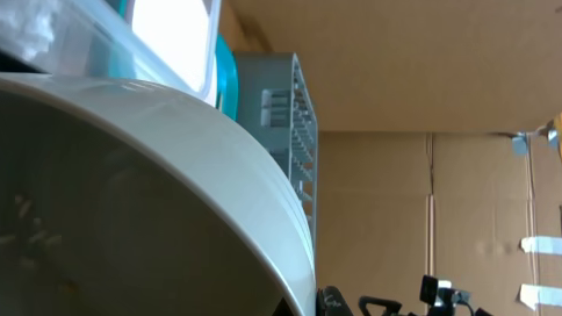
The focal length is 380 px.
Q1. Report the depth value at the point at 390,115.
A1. 39.7 in

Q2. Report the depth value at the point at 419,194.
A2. 44.8 in

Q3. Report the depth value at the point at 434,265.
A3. 42.5 in

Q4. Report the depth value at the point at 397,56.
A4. 28.8 in

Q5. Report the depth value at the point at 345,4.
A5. 23.8 in

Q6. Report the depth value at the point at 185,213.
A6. 4.9 in

